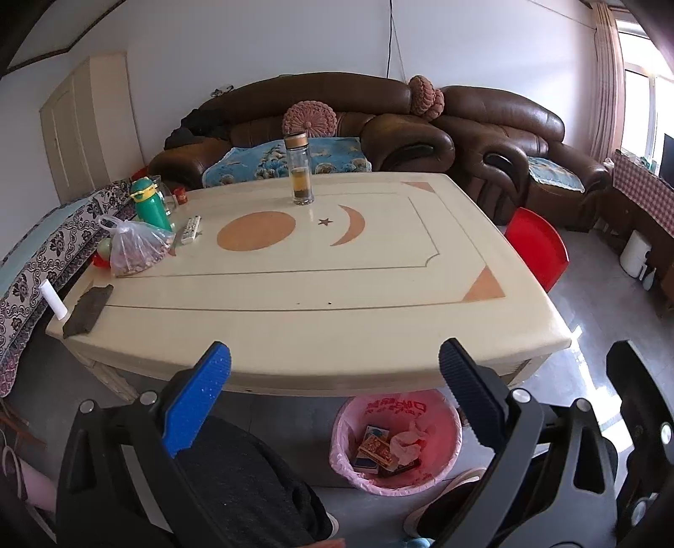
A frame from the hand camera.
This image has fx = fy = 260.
Prompt: Estimate the distance between the camera and the pink-lined bin at 396,441. (Unit: millimeters)
Response: The pink-lined bin at 396,441 has a depth from the camera of 525 millimeters.

Prompt: Is the filled plastic bag at 135,249 less than 300 millimeters out from the lens? Write 1 for yes and 0 for no.
Response: 0

Prompt: Say the depth of the remote control at 192,230. (Unit: millimeters)
Response: The depth at the remote control at 192,230 is 631 millimeters.

Prompt: How far away from the viewer does the red chair at 537,247 sit? (Unit: millimeters)
Response: From the lens, the red chair at 537,247 is about 594 millimeters away.

Prompt: what is distance of the green flask at 151,205 to the camera
(Unit: millimeters)
Response: The camera sees the green flask at 151,205 at a depth of 546 millimeters.

Prompt: From where this photo was taken, how far away is the cream table at 295,291? (Unit: millimeters)
Response: From where the picture was taken, the cream table at 295,291 is about 455 millimeters away.

